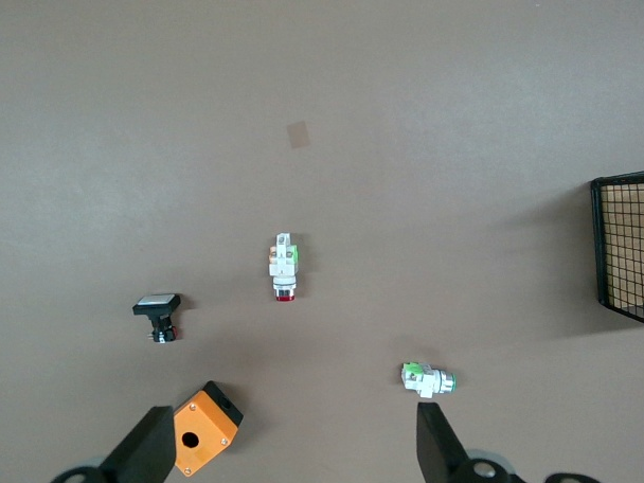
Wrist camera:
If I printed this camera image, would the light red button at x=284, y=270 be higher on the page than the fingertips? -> Yes.
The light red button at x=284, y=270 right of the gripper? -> no
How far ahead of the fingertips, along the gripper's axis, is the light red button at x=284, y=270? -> 32.8 cm along the approach axis.
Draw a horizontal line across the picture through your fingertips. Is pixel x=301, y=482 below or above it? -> In the picture, pixel x=301, y=482 is below the fingertips.
